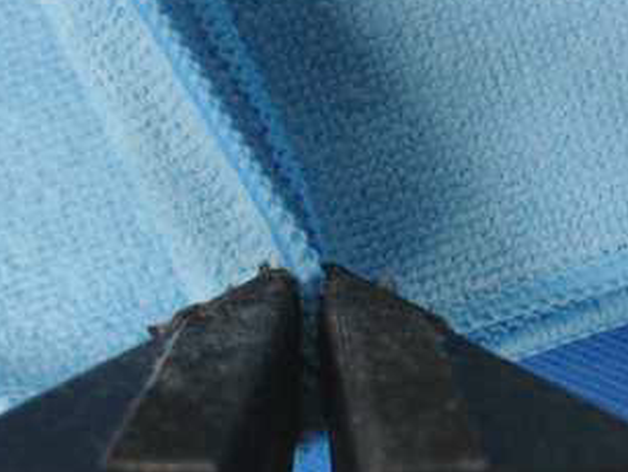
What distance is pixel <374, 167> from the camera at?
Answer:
About 182mm
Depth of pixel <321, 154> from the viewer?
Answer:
About 183mm
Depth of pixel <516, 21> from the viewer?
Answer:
About 183mm
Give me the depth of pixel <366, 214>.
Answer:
About 182mm
